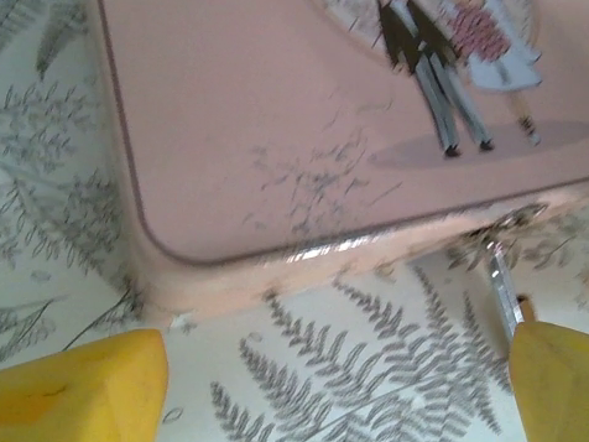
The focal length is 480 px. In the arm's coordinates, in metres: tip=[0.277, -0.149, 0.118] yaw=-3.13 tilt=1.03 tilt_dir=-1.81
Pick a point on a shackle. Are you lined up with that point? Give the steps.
Shackle: pixel (503, 290)
Going straight down, the gripper lands at: (230, 398)
Error right in the image ~ 0.131 m
Error up in the image ~ 0.052 m
Image right, in the arm's axes = (cos(yaw), sin(yaw)) = (cos(-3.13), sin(-3.13)) = (-1.000, -0.012)
Image up, in the arm's axes = (-sin(yaw), cos(yaw)) = (0.012, -1.000)
Move = error right * image right + error up * image up = 0.131 * (-1.000, -0.012) + 0.052 * (0.012, -1.000) = (-0.130, -0.054) m
Goal = tip + move = (0.277, -0.149) + (-0.130, -0.054) = (0.147, -0.203) m
Distance to move = sqrt((-0.130)**2 + (-0.054)**2) = 0.141 m
Lined up (within 0.02 m)? 0.141 >= 0.02, so no
